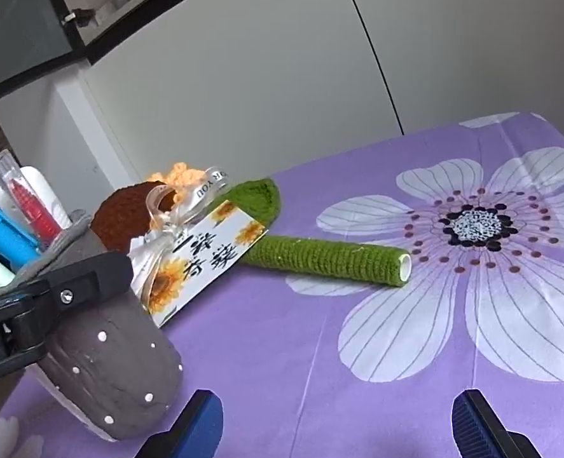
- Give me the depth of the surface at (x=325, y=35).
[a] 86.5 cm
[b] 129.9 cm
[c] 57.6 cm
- c
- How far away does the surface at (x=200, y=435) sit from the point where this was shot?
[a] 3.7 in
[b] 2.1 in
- a
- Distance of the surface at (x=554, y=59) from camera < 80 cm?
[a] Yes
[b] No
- a
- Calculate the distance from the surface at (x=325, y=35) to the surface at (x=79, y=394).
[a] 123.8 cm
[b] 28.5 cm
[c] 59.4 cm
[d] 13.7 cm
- c
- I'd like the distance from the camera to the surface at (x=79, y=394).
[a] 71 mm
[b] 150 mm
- b
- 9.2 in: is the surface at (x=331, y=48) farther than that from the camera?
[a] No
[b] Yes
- b
